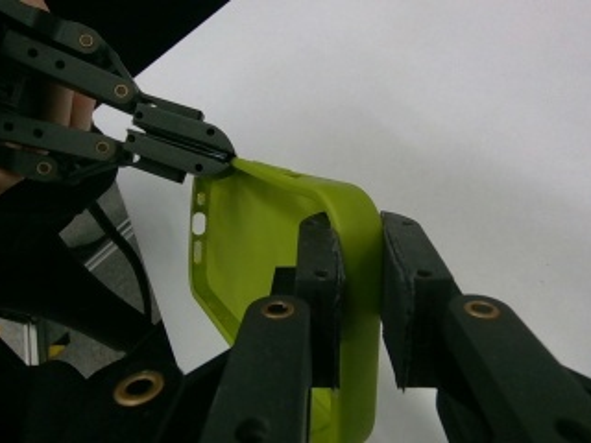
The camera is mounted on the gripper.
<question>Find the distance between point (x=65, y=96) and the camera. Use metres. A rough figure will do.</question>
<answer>0.19 m</answer>
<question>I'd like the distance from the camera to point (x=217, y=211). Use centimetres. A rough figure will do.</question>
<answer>24 cm</answer>
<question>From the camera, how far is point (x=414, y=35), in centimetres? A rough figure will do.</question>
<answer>32 cm</answer>
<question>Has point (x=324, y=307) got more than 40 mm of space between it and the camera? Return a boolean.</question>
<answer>true</answer>
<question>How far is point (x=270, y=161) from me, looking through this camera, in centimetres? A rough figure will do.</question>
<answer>32 cm</answer>
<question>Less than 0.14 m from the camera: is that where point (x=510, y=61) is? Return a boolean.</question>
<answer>false</answer>
